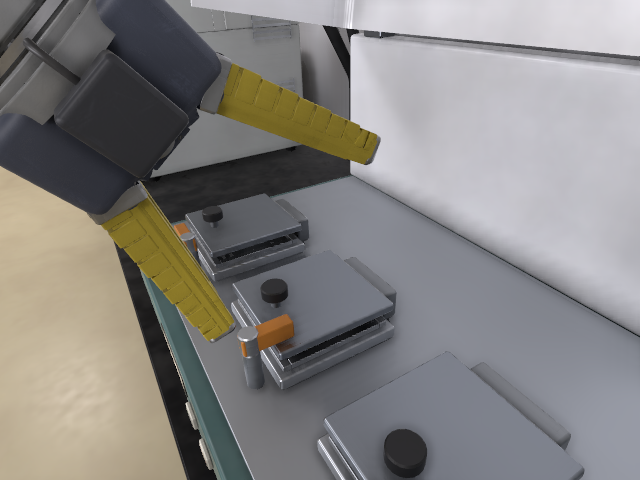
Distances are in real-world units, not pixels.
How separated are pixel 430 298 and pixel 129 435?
1.387m

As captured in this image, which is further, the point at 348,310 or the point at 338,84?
the point at 338,84

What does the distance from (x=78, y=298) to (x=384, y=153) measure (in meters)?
1.993

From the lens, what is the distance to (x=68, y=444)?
141.9cm

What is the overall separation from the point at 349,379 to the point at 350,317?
0.182ft

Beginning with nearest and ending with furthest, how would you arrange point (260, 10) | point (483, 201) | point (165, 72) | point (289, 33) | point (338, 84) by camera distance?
point (165, 72) → point (483, 201) → point (260, 10) → point (289, 33) → point (338, 84)

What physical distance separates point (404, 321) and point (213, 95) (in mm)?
326

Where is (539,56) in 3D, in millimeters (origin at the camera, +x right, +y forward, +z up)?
(221, 420, 185)

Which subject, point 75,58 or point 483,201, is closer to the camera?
point 75,58

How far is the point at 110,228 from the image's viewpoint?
191 millimetres

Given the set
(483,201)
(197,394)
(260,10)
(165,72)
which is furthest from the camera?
(260,10)

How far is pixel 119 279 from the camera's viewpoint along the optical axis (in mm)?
2233

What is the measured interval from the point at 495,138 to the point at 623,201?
0.499ft

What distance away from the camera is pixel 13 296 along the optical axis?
2139 millimetres

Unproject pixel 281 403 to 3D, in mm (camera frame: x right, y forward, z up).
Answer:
(-33, 359, -141)

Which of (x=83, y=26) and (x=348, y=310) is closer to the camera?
(x=83, y=26)

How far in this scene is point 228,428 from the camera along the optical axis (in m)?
0.345

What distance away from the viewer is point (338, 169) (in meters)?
1.103

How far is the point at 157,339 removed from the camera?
1.920 feet

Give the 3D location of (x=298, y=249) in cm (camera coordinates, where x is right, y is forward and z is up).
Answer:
(-2.9, 55.6, -1.3)

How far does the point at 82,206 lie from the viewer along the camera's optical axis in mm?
178

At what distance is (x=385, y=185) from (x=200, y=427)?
479mm

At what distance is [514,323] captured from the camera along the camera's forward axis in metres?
0.432
